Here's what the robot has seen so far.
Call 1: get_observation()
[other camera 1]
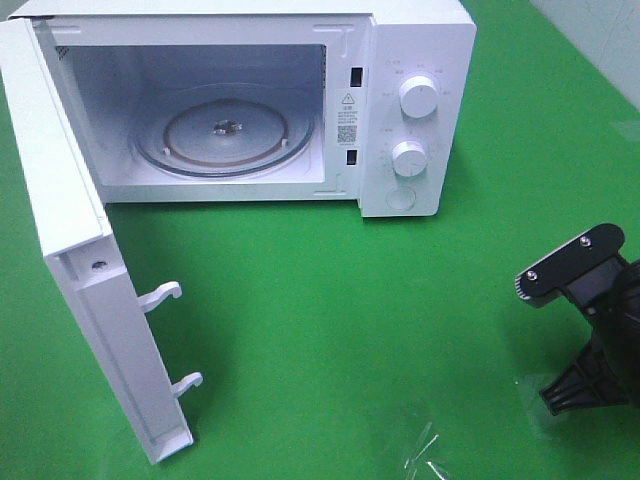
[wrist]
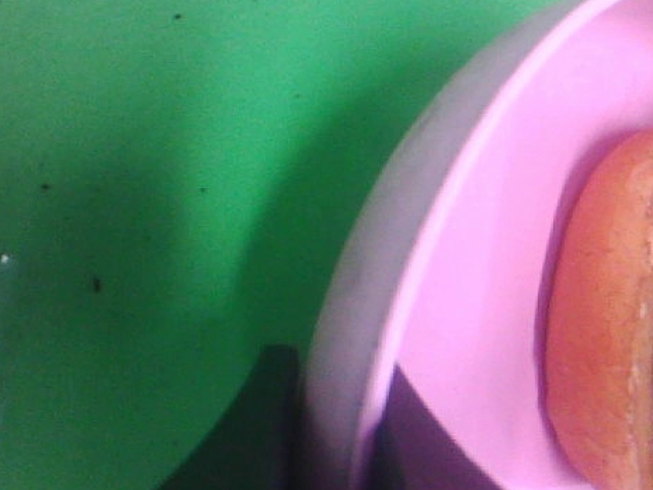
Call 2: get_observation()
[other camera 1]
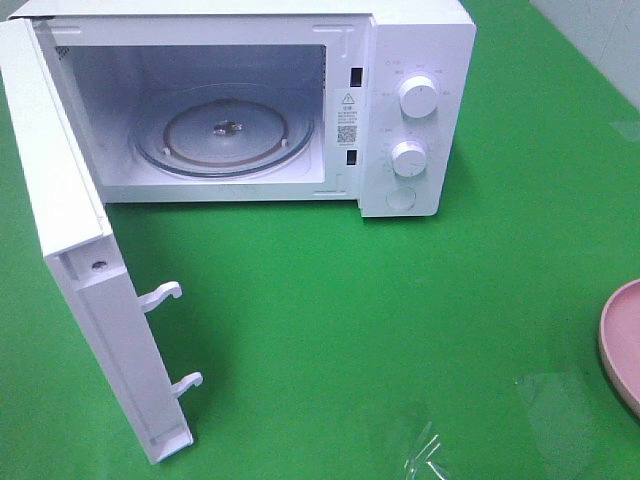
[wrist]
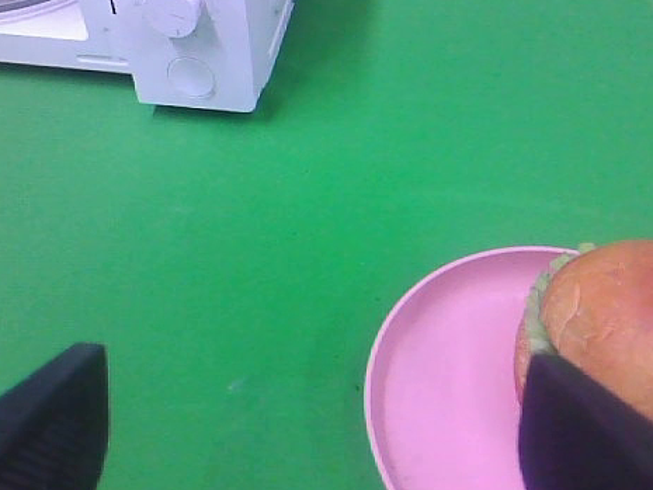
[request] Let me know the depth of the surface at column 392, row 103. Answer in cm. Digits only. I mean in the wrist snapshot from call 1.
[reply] 17.0
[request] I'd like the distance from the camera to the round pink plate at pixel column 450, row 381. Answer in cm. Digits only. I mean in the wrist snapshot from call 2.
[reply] 39.0
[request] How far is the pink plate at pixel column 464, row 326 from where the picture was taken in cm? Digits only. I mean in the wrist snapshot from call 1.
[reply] 14.1
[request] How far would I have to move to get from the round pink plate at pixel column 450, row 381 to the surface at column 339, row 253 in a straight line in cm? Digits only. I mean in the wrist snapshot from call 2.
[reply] 11.1
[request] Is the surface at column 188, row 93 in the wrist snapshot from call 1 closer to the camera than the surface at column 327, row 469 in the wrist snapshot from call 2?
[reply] Yes.
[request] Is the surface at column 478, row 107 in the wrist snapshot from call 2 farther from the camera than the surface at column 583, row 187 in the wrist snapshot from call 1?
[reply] Yes.
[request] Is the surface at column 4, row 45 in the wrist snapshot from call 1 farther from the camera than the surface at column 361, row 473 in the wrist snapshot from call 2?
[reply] No.
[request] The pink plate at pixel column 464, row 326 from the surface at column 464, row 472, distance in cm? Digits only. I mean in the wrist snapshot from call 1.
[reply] 6.2
